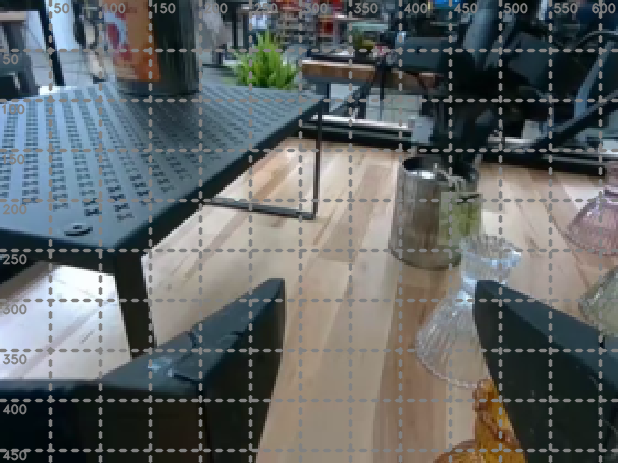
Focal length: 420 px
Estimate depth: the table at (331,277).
~39.6 cm
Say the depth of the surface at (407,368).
~29.6 cm
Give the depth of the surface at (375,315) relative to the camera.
~34.8 cm
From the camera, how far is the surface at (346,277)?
~39.6 cm
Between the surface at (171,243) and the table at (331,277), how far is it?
~17.4 cm
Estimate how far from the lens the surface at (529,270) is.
~41.0 cm
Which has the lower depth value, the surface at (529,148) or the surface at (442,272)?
The surface at (442,272)
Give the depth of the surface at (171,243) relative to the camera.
~44.7 cm
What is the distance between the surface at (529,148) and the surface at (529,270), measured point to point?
~39.7 cm
